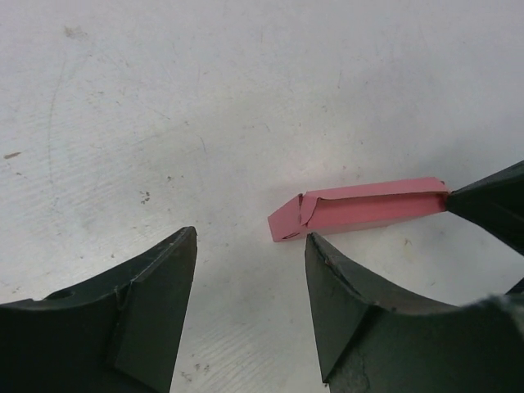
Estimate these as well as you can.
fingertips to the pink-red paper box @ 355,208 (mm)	114
